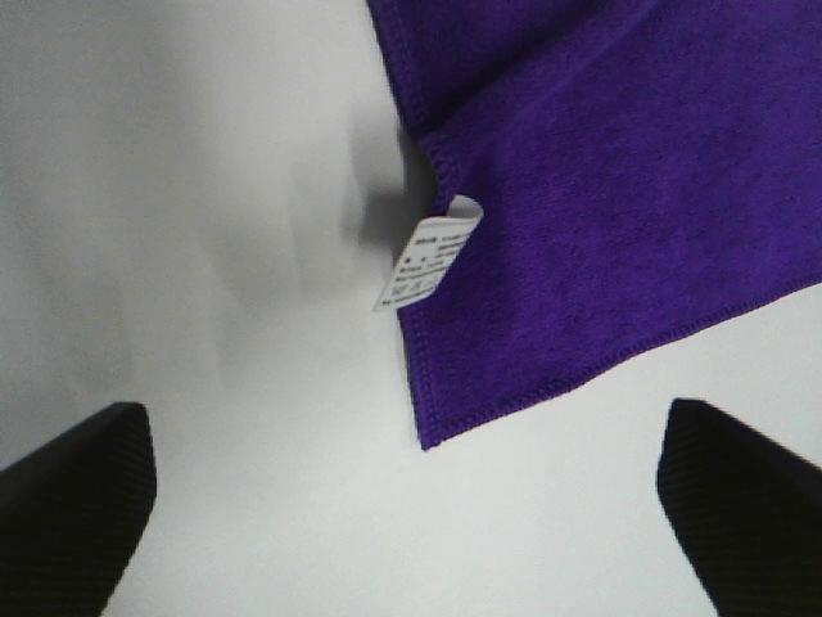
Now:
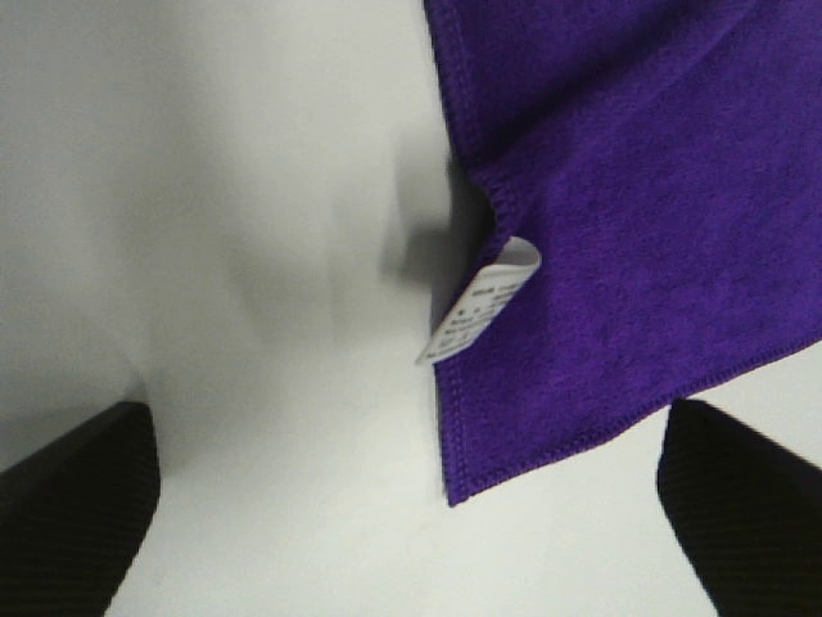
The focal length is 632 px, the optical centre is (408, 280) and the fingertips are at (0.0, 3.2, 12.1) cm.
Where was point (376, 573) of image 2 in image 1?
[359, 513]
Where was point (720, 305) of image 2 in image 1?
[677, 261]
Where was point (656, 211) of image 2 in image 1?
[604, 173]
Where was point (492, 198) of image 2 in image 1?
[433, 160]
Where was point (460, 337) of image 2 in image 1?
[413, 286]
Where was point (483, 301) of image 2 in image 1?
[428, 250]
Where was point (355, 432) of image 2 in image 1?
[329, 380]
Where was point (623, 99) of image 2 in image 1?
[553, 67]
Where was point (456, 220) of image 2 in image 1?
[411, 186]
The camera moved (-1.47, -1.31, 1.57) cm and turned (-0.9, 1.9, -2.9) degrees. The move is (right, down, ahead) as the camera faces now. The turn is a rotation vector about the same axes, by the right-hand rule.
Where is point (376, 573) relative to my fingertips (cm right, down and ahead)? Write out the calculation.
In image 1: (359, 513)
Lens distortion: small
Corrected for the turn = (359, 513) rotated by (0.9, -1.9, 2.9) degrees = (327, 499)
Disparity in y = 499 - 573 = -74 px
Pixels from centre = 499 - 280 = 219 px
Depth = (focal length · move down - pixels from centre · move ahead) / disparity = (632 · (-1.31) - 219 · 1.57) / (-74) = (-827.92 - 343.83) / (-74) = -1171.75 / (-74) = 15.8 cm
Right of the camera = (x - centre x) · depth / focal length = (376 - 408) · 15.8 / 632 = -0.8 cm
Down from the camera = (y - centre y) · depth / focal length = (573 - 280) · 15.8 / 632 = 7.3 cm
From the fingertips = (right, down, depth) - fingertips = (-0.8, 7.3, 15.8) - (0.0, 3.2, 12.1) = (-0.8, 4.1, 3.7) cm
Between the fingers? no
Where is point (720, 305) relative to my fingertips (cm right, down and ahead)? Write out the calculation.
In image 1: (677, 261)
Lens distortion: small
Corrected for the turn = (677, 261) rotated by (0.9, -1.9, 2.9) degrees = (654, 264)
Disparity in x = 654 - 720 = -66 px
Pixels from centre = 654 - 408 = 246 px
Depth = (focal length · move right - pixels from centre · move ahead) / disparity = (632 · (-1.47) - 246 · 1.57) / (-66) = (-929.04 - 386.22) / (-66) = -1315.26 / (-66) = 19.9 cm
Right of the camera = (x - centre x) · depth / focal length = (720 - 408) · 19.9 / 632 = 9.8 cm
Down from the camera = (y - centre y) · depth / focal length = (305 - 280) · 19.9 / 632 = 0.8 cm
From the fingertips = (right, down, depth) - fingertips = (9.8, 0.8, 19.9) - (0.0, 3.2, 12.1) = (9.8, -2.4, 7.8) cm
Between the fingers? no
